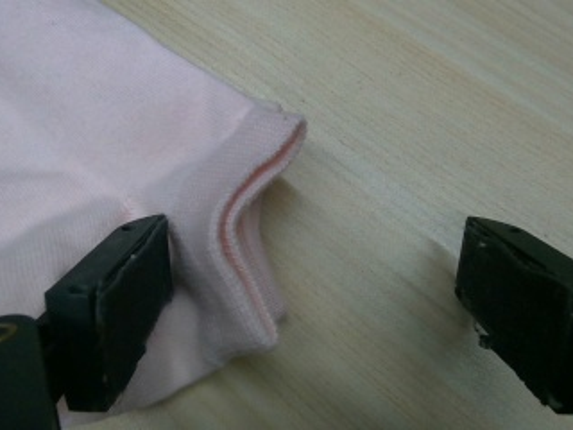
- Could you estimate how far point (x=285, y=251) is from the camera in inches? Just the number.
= 4
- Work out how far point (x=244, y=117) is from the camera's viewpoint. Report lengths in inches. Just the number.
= 4
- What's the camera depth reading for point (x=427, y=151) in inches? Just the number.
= 5
